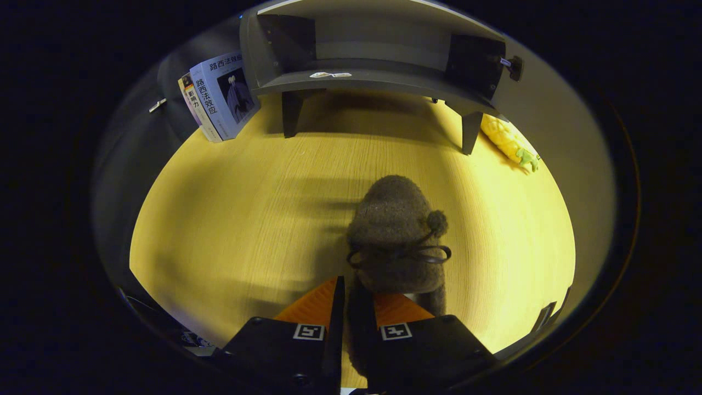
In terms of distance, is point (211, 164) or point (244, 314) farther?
point (211, 164)

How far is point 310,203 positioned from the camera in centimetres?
20.2

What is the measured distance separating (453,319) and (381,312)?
0.041 m

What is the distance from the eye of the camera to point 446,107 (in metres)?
0.327

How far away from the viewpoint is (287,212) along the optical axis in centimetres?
19.7

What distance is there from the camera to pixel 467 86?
7.11 inches

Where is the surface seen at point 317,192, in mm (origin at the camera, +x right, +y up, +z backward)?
(-45, 16, -209)

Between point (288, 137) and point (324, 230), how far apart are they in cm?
19.0

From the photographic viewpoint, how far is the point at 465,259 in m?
0.166

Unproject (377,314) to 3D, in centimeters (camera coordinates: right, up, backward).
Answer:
(1.2, -7.1, -8.3)

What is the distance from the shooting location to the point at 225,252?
17.1 centimetres

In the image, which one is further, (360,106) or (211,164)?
(360,106)

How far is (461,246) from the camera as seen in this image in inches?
6.85

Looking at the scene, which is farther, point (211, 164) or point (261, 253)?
point (211, 164)

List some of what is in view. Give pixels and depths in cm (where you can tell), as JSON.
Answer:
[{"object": "fuzzy brown shoe", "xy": [396, 230]}, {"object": "wooden tabletop", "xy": [236, 219], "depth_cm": 19.2}, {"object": "yellow corn-shaped plush toy", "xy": [510, 142]}, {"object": "small knob", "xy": [514, 66]}, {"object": "dark grey shoe cabinet", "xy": [362, 77], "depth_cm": 16.5}]

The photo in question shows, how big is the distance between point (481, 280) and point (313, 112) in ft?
1.331

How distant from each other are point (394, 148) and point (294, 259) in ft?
0.691

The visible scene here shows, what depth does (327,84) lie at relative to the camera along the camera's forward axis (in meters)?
0.163
